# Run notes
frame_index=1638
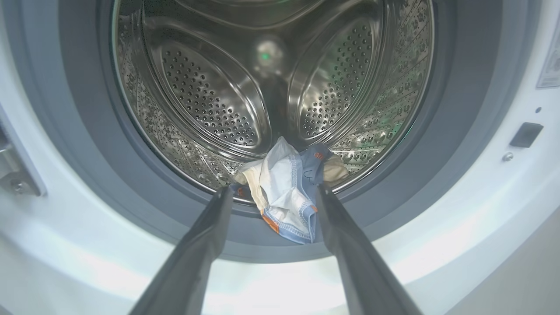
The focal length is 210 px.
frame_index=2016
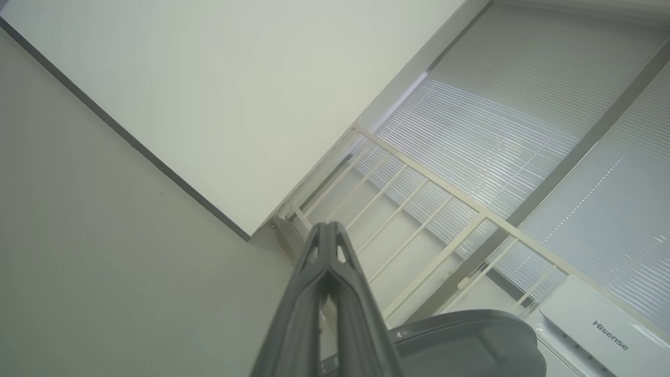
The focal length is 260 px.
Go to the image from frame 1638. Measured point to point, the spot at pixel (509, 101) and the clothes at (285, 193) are 225 millimetres apart.
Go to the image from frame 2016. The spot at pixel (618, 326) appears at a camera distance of 450 millimetres.
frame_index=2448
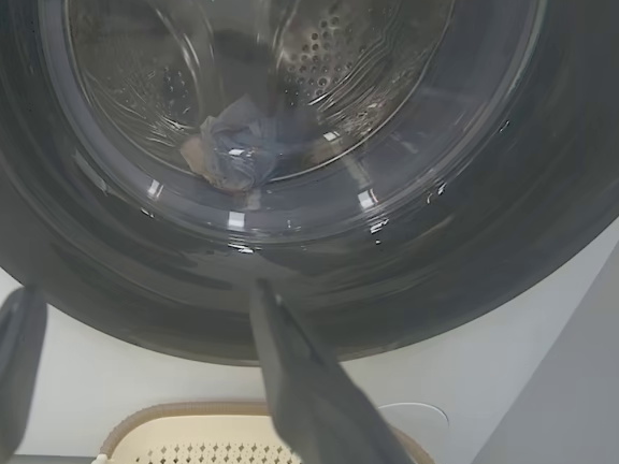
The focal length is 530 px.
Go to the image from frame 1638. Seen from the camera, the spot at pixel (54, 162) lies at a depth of 146 millimetres.
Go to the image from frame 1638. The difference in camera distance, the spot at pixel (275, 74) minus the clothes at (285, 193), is 177 millimetres.
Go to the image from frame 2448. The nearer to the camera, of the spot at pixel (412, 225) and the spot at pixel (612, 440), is the spot at pixel (412, 225).
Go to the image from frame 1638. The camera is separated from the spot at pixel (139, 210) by 185 millimetres.
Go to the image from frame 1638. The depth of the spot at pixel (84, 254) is 204 millimetres.
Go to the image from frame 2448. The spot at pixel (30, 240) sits 353 millimetres from the camera.
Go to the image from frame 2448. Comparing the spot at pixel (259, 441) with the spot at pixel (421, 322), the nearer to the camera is the spot at pixel (421, 322).
